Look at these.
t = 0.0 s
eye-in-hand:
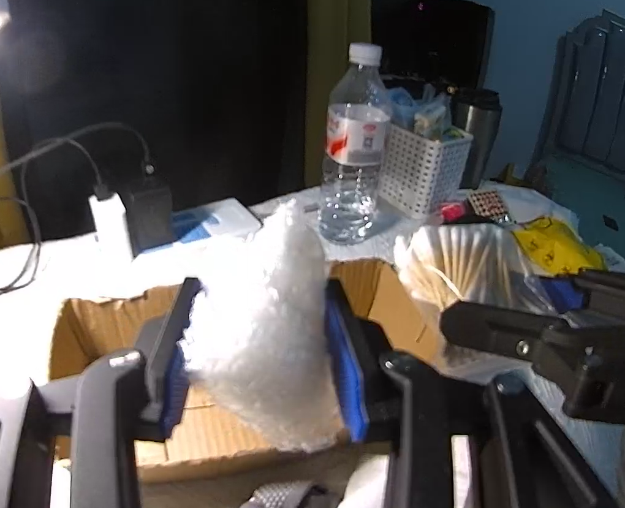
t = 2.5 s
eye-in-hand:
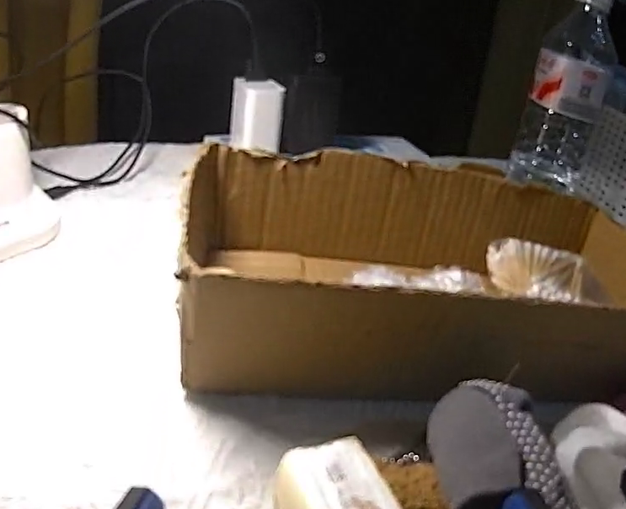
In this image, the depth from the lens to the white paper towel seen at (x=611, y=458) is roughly 16.2 centimetres.
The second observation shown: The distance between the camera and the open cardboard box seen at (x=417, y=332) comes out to 19.3 centimetres.
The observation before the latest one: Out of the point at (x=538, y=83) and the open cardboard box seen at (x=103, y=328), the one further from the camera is the point at (x=538, y=83).
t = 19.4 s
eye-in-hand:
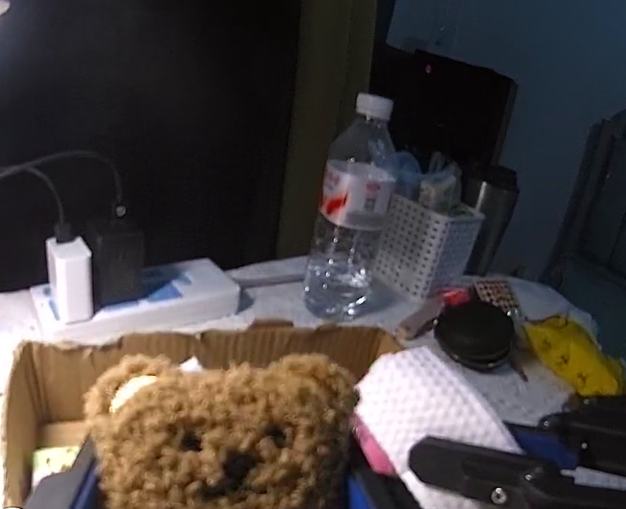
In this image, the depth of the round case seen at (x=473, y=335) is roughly 43.1 centimetres.
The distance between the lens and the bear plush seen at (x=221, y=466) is 8.3 centimetres.
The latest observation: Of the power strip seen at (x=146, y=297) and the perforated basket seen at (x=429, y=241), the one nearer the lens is the power strip.
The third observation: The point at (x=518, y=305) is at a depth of 53.0 centimetres.
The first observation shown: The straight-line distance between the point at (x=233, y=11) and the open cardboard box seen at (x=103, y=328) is 74.8 centimetres.
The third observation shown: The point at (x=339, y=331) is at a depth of 32.5 centimetres.
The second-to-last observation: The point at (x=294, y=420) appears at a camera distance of 20.4 centimetres.
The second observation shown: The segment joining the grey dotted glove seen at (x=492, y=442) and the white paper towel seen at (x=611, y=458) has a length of 7.1 centimetres.
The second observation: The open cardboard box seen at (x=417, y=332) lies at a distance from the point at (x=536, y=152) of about 29.7 centimetres.
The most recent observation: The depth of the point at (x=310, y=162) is 103.7 centimetres.
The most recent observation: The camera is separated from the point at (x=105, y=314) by 34.3 centimetres.
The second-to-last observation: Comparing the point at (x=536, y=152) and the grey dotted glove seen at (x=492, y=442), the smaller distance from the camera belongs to the grey dotted glove seen at (x=492, y=442).
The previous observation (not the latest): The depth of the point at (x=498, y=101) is 98.1 centimetres.
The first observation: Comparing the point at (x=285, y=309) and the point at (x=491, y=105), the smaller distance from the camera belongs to the point at (x=285, y=309).
